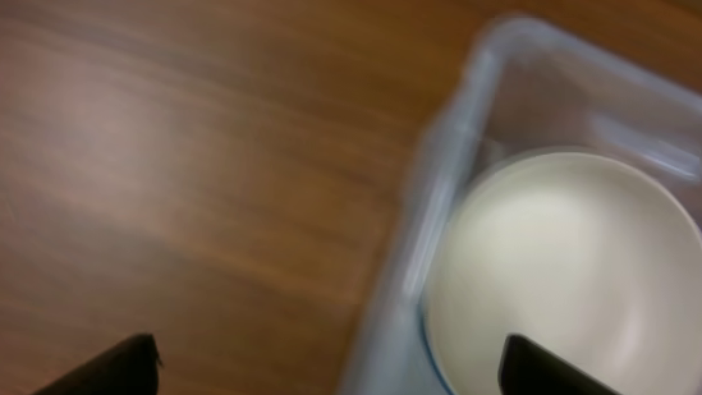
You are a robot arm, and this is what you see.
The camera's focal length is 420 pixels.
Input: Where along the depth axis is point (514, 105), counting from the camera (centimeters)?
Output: 35.6 cm.
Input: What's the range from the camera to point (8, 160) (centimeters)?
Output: 29.8 cm.
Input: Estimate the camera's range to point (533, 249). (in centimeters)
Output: 32.9 cm.
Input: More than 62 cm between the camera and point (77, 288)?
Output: Nope.
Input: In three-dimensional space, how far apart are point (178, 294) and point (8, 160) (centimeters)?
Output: 16.3 cm.
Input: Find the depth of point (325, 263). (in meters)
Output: 0.332 m.
